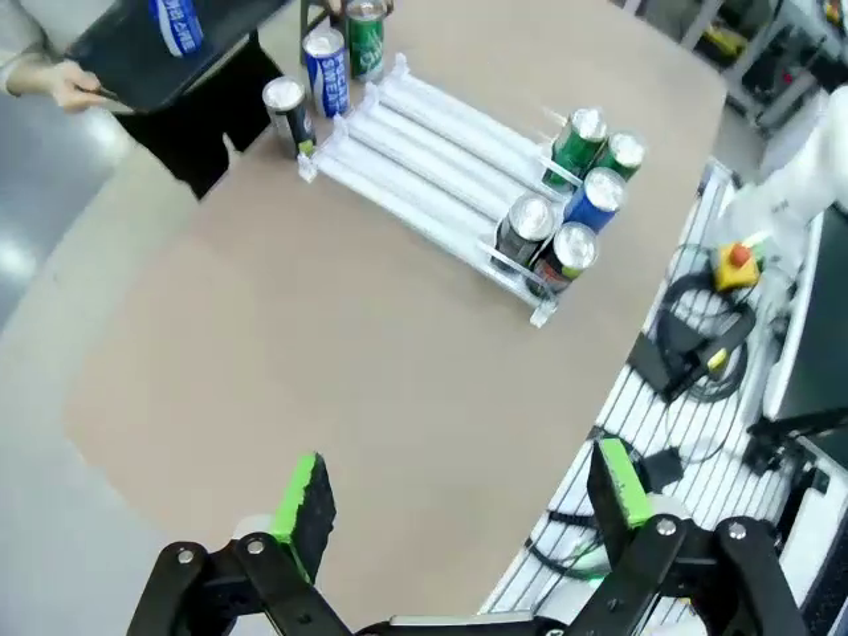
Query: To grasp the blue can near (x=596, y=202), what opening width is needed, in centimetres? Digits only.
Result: 4.8
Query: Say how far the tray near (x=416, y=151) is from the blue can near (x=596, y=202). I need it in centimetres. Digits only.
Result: 27.1
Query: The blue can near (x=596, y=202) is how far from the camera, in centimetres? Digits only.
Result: 48.7
